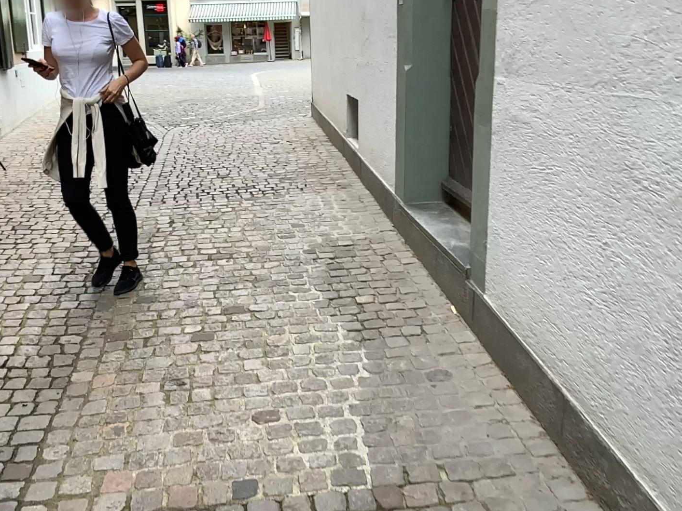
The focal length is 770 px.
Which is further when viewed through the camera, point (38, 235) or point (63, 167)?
point (38, 235)

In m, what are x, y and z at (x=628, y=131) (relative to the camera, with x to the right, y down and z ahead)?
(0.71, -0.31, 1.94)

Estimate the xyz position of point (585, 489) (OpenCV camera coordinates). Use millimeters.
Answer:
(693, 665, 2253)

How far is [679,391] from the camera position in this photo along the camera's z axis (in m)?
1.78

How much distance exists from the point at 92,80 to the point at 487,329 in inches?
84.7

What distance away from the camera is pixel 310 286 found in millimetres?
3841

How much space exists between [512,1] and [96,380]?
2.06 meters

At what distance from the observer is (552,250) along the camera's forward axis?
2.45 metres

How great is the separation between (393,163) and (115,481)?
305 centimetres

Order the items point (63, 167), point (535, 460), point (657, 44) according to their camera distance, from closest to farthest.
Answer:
point (657, 44) → point (535, 460) → point (63, 167)

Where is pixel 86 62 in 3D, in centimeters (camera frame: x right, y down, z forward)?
(-121, -92, 359)

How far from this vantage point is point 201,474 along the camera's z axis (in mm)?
2361

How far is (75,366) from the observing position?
10.1 ft

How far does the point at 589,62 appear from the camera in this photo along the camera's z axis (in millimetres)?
2132

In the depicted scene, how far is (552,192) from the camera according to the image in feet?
7.94

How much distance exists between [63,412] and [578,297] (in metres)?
1.79

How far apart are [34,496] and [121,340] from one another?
107 cm

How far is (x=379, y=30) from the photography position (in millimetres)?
4992

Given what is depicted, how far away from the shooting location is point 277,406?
2.73 meters

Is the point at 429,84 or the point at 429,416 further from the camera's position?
the point at 429,84

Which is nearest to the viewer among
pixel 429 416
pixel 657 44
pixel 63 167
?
pixel 657 44

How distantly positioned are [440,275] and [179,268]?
4.60ft

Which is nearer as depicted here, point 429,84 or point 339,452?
point 339,452
